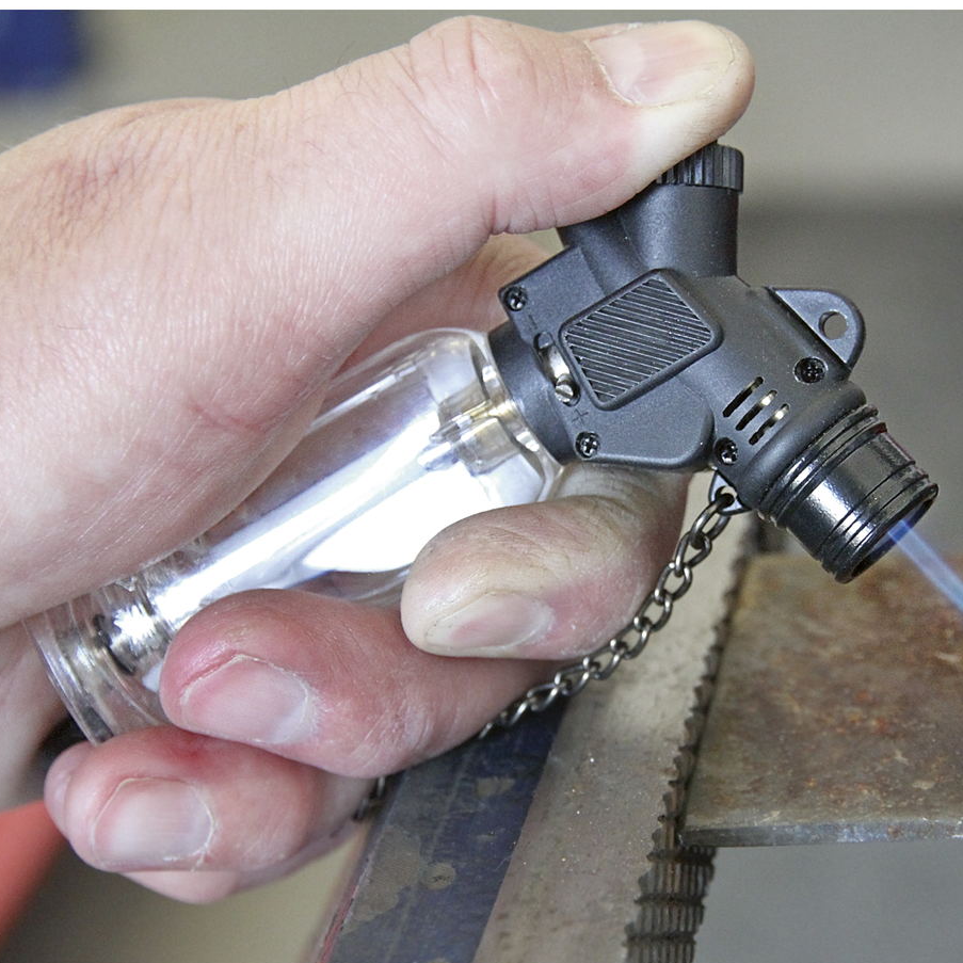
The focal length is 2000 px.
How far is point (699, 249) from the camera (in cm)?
23.5
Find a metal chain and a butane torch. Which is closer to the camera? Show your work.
Metal chain: pixel (641, 621), depth ≈ 27.3 cm
Butane torch: pixel (527, 418), depth ≈ 24.3 cm
Compare the depths: 24.3 < 27.3
Answer: butane torch
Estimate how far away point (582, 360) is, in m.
0.237
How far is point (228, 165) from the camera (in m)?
0.227
